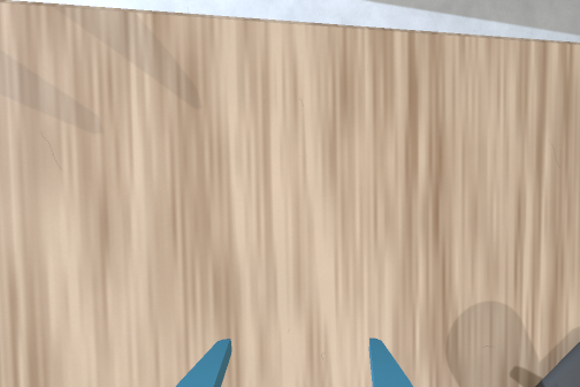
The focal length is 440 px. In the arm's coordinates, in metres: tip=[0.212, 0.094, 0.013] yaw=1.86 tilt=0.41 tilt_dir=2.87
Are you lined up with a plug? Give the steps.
Plug: at (565, 379)
Spot straight below the gripper: (277, 287)
Gap right in the image: about 0.137 m
Gap up in the image: about -0.051 m
Image right, in the arm's axes = (cos(yaw), sin(yaw)) = (cos(1.86), sin(1.86)) = (-0.285, 0.958)
Image up, in the arm's axes = (-sin(yaw), cos(yaw)) = (-0.958, -0.285)
Move = gap right * image right + gap up * image up = 0.137 * (-0.285, 0.958) + (-0.051) * (-0.958, -0.285) = (0.010, 0.146) m
Target = tip + move = (0.212, 0.094) + (0.010, 0.146) = (0.222, 0.240) m
Distance to move = sqrt(0.010^2 + 0.146^2) = 0.146 m
Lined up (within 0.02 m)? 0.146 >= 0.02, so no
